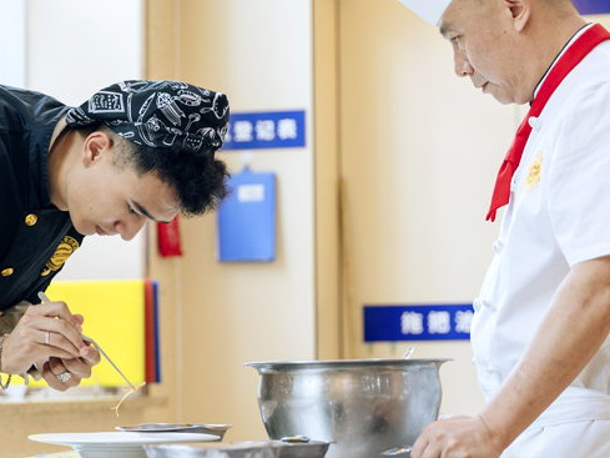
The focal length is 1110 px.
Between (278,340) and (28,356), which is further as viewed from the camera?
(278,340)

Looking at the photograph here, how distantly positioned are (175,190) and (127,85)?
0.17m

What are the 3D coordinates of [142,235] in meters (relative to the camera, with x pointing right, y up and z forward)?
(-0.59, -0.02, 4.00)

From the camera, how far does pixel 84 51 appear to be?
405cm

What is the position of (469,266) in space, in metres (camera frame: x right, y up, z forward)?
(0.64, -0.15, 4.40)

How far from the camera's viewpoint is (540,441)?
1.44 meters

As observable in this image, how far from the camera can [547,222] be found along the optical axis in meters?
1.42

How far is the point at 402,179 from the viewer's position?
14.7 ft

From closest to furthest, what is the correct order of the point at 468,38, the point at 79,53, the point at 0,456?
the point at 468,38 < the point at 0,456 < the point at 79,53

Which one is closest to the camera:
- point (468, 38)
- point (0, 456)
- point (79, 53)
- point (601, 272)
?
point (601, 272)

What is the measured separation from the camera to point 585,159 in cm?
136

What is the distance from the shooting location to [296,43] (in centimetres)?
427

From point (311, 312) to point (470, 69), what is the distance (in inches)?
103

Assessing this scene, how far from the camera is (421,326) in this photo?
14.5ft

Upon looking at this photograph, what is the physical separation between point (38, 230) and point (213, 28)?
276 cm

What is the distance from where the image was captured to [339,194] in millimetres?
4551

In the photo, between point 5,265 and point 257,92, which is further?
point 257,92

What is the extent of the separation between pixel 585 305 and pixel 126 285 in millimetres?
2650

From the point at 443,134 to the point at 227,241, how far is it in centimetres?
97

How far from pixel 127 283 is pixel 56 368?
2.21m

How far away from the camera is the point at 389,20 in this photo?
14.9ft

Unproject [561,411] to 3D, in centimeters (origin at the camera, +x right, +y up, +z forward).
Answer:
(33, -23, 143)

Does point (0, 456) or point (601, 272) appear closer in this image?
point (601, 272)
